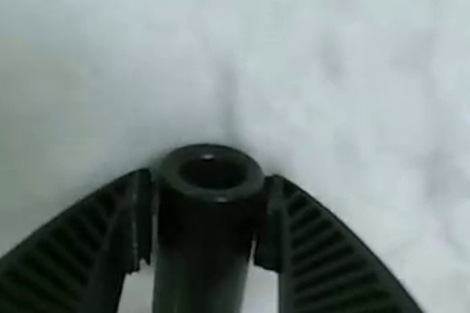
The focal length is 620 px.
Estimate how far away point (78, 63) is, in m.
0.114
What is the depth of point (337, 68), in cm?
11.5
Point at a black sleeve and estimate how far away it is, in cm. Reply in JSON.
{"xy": [204, 269], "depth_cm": 12.2}
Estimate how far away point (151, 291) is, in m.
0.140
